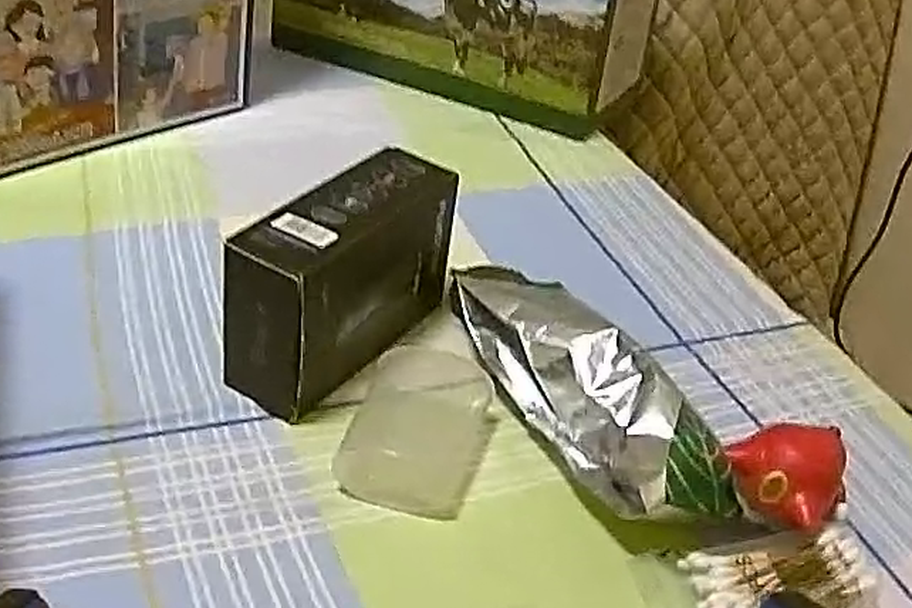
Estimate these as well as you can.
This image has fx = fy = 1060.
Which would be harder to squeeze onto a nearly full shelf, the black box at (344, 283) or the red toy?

the black box

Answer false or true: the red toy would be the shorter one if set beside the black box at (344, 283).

true

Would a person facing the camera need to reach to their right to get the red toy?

no

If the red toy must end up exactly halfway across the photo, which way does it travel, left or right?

left

